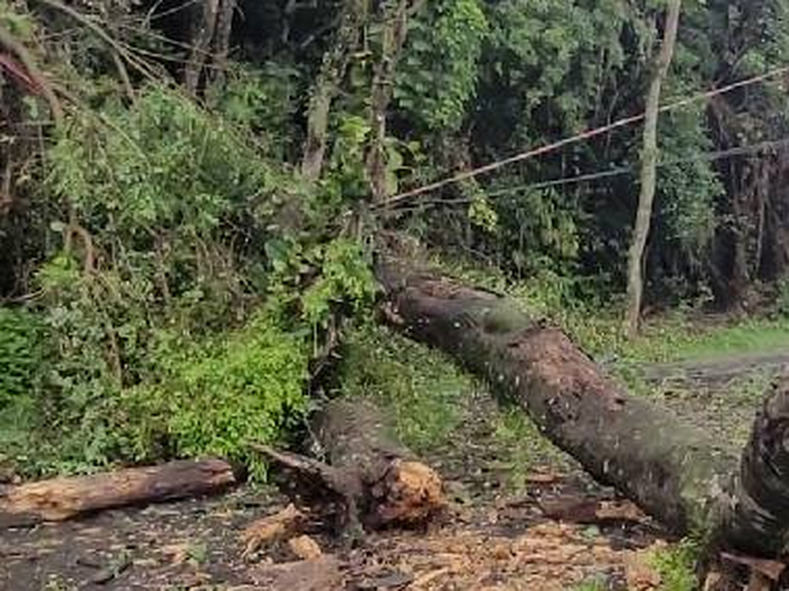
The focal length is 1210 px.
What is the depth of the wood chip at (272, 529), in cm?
507.0
